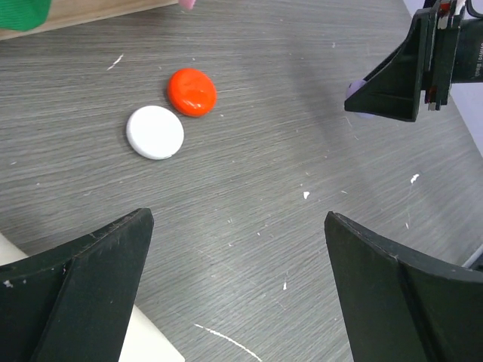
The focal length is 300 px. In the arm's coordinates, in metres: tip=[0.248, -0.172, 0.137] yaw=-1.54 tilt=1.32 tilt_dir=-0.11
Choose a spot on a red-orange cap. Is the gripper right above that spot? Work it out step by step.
Red-orange cap: at (192, 90)
Spot straight below the gripper: (169, 251)
Offset right in the image ≈ -0.001 m
Offset up in the image ≈ 0.148 m
Image right, in the arm's axes = (cos(yaw), sin(yaw)) = (cos(-1.54), sin(-1.54)) = (0.031, -1.000)
Image up, in the arm's axes = (-sin(yaw), cos(yaw)) = (1.000, 0.031)
Move = offset right × image right + offset up × image up = -0.001 × (0.031, -1.000) + 0.148 × (1.000, 0.031) = (0.148, 0.006) m
Goal = tip + move = (0.248, -0.172) + (0.148, 0.006) = (0.396, -0.166) m
Length of the move = √(0.148² + 0.006²) = 0.148 m
Lined up (within 0.02 m)? 0.148 ≥ 0.02, so no
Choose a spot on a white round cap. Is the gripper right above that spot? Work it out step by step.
White round cap: at (155, 131)
Spot straight below the gripper: (169, 251)
Offset right in the image ≈ -0.029 m
Offset up in the image ≈ 0.096 m
Image right, in the arm's axes = (cos(yaw), sin(yaw)) = (cos(-1.54), sin(-1.54)) = (0.031, -1.000)
Image up, in the arm's axes = (-sin(yaw), cos(yaw)) = (1.000, 0.031)
Move = offset right × image right + offset up × image up = -0.029 × (0.031, -1.000) + 0.096 × (1.000, 0.031) = (0.095, 0.032) m
Goal = tip + move = (0.248, -0.172) + (0.095, 0.032) = (0.343, -0.140) m
Length of the move = √(0.095² + 0.032²) = 0.100 m
Lined up (within 0.02 m)? 0.100 ≥ 0.02, so no
